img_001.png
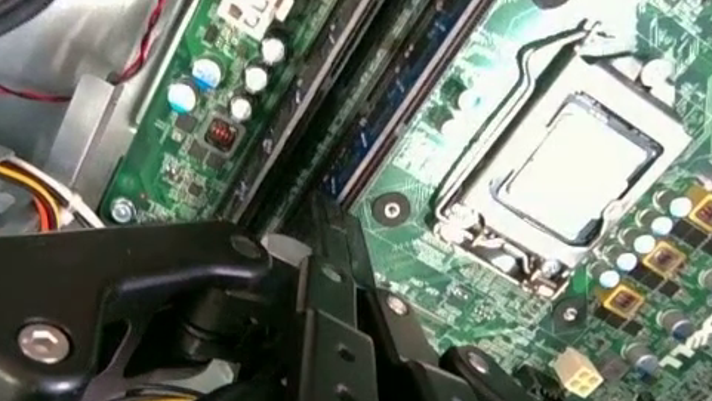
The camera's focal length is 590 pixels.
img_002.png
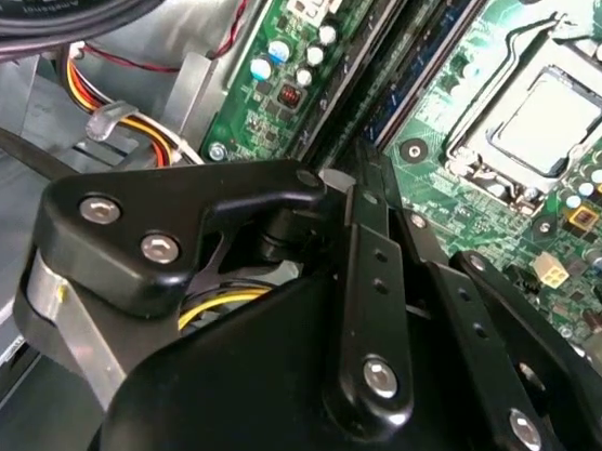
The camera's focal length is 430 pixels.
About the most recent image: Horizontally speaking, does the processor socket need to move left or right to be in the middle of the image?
left
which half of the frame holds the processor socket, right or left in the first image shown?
right
